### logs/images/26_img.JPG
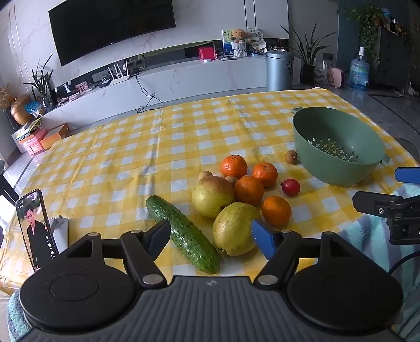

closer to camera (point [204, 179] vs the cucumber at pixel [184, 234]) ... cucumber at pixel [184, 234]
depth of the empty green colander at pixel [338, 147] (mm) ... 381
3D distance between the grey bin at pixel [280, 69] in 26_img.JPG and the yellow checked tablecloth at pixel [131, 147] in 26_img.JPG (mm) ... 1512
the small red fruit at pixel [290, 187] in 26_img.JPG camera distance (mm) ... 298
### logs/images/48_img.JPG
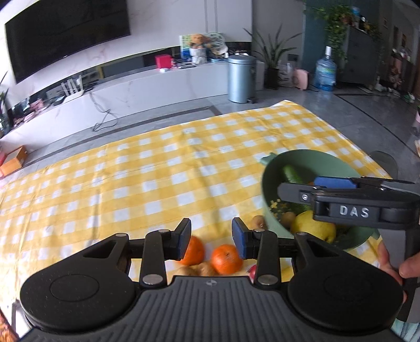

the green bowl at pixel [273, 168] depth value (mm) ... 301
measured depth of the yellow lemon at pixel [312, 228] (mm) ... 207
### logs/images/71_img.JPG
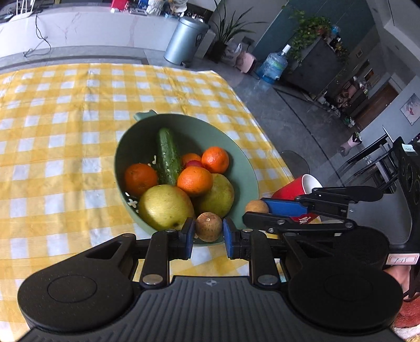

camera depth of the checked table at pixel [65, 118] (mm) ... 271
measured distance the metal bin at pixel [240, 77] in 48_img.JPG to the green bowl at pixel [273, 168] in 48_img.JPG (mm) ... 1402
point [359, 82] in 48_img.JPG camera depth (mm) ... 2125
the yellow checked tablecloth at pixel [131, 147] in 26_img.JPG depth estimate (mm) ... 470
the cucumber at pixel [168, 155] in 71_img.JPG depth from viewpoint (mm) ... 263
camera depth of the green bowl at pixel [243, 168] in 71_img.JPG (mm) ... 302
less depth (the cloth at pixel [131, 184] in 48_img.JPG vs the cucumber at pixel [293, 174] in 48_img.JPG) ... cucumber
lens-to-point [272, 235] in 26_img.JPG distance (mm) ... 98
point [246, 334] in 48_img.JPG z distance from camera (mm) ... 37
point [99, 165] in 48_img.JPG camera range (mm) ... 437
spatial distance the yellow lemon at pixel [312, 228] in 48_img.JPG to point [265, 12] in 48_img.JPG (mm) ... 2241
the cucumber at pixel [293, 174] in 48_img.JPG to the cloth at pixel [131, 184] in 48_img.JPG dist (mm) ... 312
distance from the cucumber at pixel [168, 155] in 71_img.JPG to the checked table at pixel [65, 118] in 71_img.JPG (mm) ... 219
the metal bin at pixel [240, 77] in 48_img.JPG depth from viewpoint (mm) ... 1451
